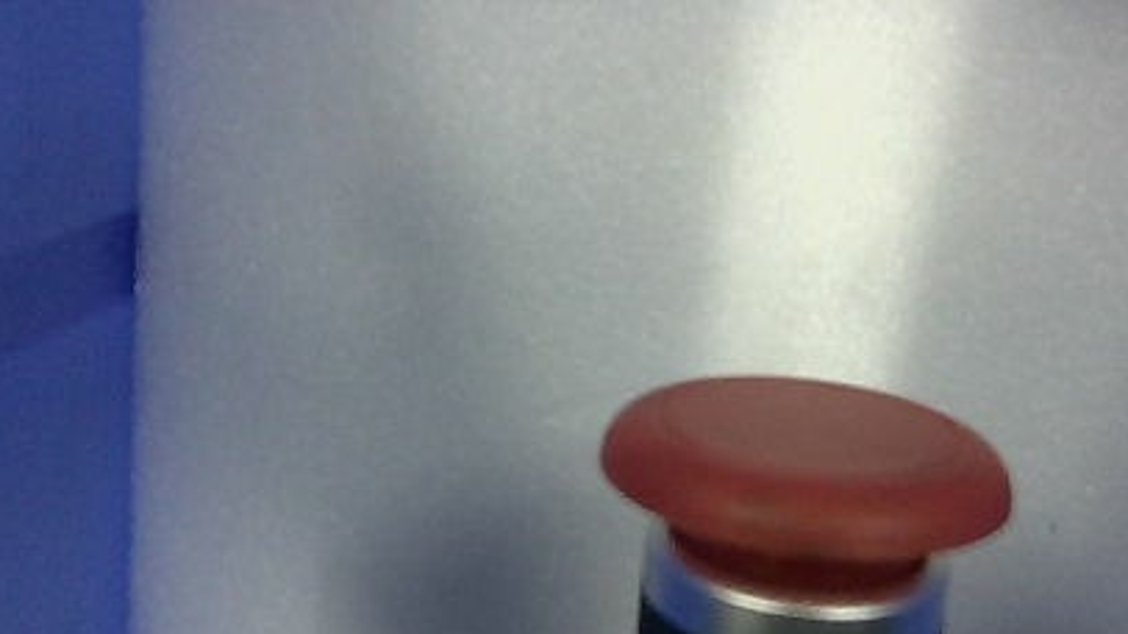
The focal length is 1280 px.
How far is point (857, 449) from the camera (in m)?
0.14
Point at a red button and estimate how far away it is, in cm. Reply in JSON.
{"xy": [793, 485], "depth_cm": 12.8}
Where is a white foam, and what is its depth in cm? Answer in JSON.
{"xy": [545, 118], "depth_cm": 16.9}
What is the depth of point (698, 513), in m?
0.13
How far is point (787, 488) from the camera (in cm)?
12.8
